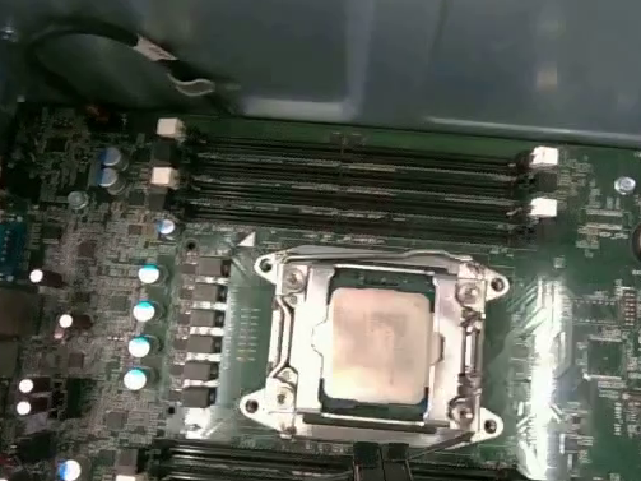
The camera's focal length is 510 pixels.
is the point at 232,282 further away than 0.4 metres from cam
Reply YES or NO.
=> NO
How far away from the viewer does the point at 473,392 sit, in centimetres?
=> 18.9 centimetres.
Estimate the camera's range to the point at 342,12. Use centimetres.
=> Around 15.0 centimetres.
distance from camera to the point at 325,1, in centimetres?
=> The point at 325,1 sits about 14.7 centimetres away.
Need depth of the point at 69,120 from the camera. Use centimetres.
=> 22.5 centimetres.
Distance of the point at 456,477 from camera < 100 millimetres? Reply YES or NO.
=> NO
